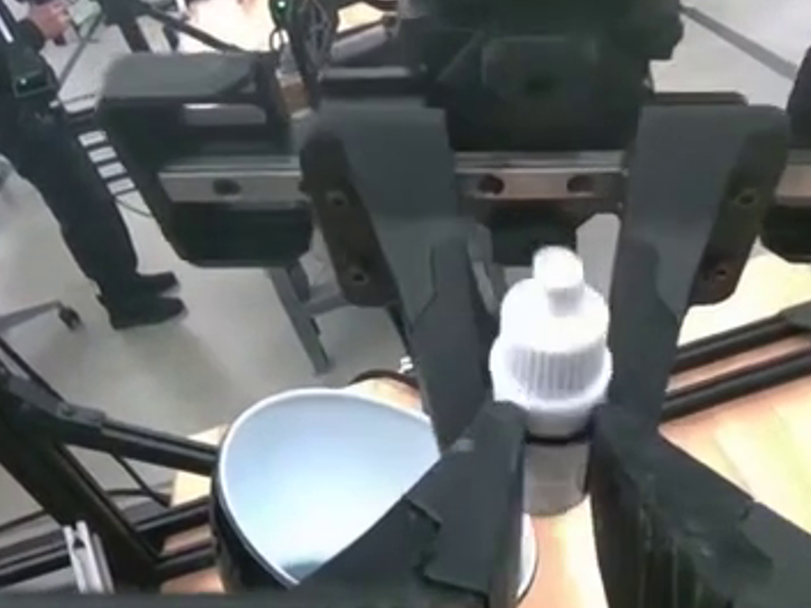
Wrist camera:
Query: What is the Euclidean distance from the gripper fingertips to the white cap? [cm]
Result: 1.8cm
